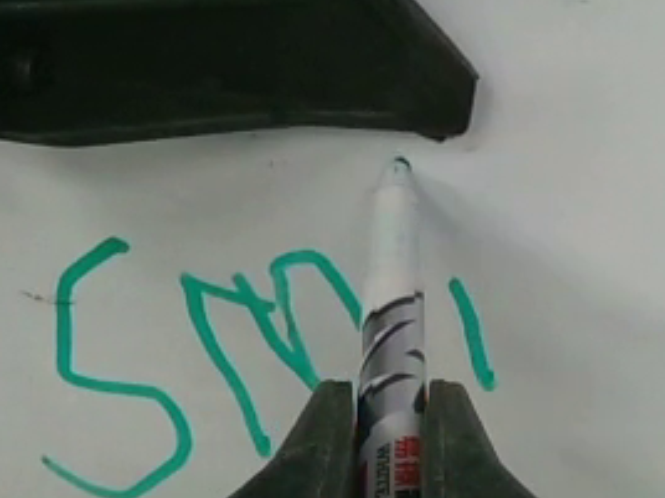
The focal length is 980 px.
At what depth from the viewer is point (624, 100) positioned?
0.165 m

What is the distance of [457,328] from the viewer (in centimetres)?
19.1

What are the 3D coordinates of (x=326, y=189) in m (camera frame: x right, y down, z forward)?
(-0.001, -0.011, 0.184)

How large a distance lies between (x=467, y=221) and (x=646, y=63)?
0.043 m

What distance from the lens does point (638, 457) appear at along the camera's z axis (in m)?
0.196

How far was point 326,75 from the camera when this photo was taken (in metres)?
0.164

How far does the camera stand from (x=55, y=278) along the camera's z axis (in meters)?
0.206

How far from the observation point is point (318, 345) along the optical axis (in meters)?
0.201

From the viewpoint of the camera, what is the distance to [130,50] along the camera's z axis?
0.534 feet

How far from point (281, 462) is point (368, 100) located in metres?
0.076

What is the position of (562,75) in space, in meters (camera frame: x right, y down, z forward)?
(0.040, -0.030, 0.166)

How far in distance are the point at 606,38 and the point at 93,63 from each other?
0.085 m

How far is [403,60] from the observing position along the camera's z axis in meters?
0.162

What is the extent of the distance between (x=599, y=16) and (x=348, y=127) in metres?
0.047

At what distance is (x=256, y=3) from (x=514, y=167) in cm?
5.4

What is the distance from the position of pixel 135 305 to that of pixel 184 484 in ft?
0.153

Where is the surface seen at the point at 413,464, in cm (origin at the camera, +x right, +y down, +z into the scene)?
(1.1, 2.8, 12.7)

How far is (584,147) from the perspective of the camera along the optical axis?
170 mm
